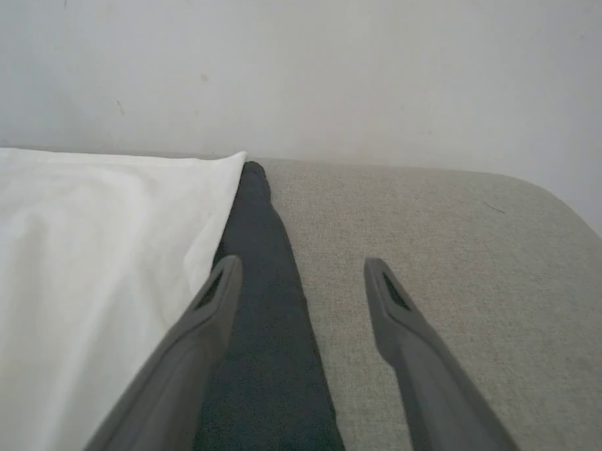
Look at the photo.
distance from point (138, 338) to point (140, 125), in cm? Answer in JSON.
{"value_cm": 38.5}
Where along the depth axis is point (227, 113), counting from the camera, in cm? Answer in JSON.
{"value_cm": 44.8}
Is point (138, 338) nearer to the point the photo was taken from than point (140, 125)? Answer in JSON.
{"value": true}
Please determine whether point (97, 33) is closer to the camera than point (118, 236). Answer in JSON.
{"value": false}
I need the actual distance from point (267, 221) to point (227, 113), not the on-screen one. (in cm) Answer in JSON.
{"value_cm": 26.1}
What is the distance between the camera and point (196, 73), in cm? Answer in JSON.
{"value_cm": 41.2}
